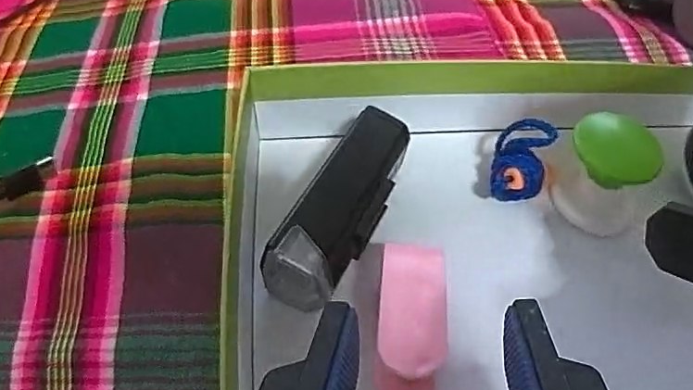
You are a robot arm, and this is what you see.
- Suppose a tracker confused the two and placed the pink clip at the green lid's location. In the image, is its error toward the right or left?
(A) right
(B) left
- A
- Suppose this photo were printed on window glass so it reads correctly from indoors. Seen from outdoors, is the pink clip to the right or left of the green lid?
(A) right
(B) left
- A
- If the tray at (236, 191) must leave the photo by the nearest side, which way does it travel, left or right?
(A) right
(B) left
- B
